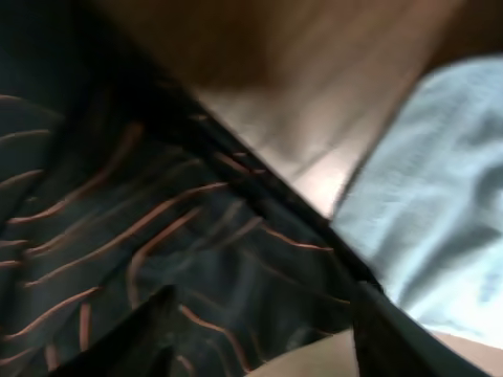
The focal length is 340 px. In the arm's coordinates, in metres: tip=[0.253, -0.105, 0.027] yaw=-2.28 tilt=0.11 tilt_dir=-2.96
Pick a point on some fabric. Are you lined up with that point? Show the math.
Fabric: at (467, 219)
Where the gripper would land: (254, 223)
Gap right in the picture ≈ 0.084 m
Gap up in the picture ≈ 0.002 m
Picture right, in the arm's axes = (cos(yaw), sin(yaw)) = (cos(-2.28), sin(-2.28)) = (-0.651, -0.759)
Picture up, in the arm's axes = (-sin(yaw), cos(yaw)) = (0.759, -0.651)
Move = gap right × picture right + gap up × picture up = 0.084 × (-0.651, -0.759) + 0.002 × (0.759, -0.651) = (-0.053, -0.065) m
New position = tip + move = (0.253, -0.105) + (-0.053, -0.065) = (0.200, -0.170) m
Distance to move = √((-0.053)² + (-0.065)²) = 0.084 m
Lined up (within 0.02 m)? 0.084 ≥ 0.02, so no
